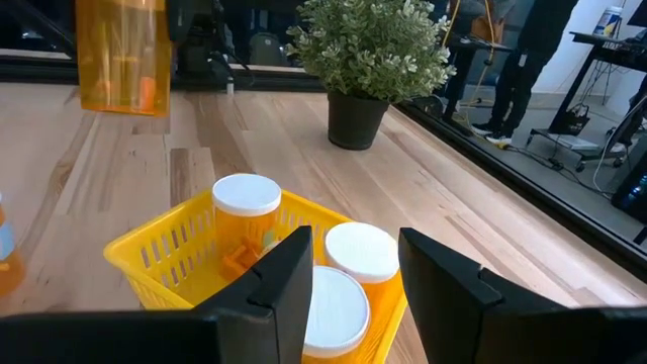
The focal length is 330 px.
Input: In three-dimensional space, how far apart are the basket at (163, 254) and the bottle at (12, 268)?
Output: 9.5 cm
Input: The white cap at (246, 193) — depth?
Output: 21.4 cm
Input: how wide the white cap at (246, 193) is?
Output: 4.3 cm
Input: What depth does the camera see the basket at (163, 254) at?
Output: 20.6 cm
